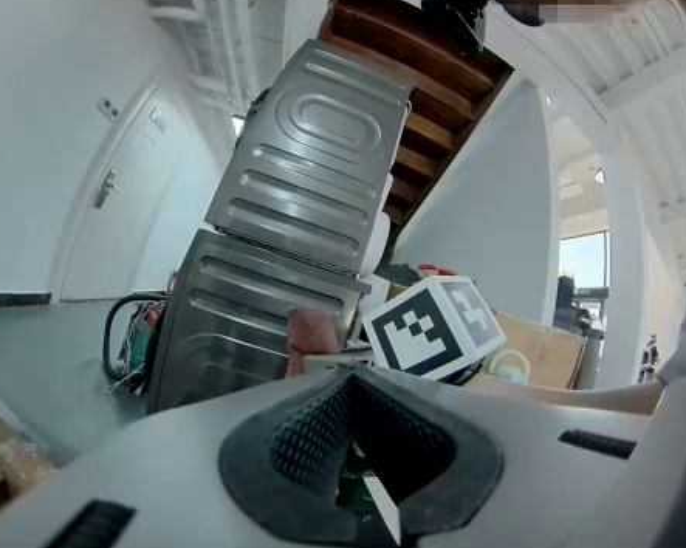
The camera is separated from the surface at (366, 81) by 27.5 in.
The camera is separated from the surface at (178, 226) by 105.6 in.
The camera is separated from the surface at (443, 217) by 71.5 in.
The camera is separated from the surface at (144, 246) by 83.6 in.
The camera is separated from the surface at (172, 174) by 84.3 in.
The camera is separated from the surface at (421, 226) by 84.7 in.
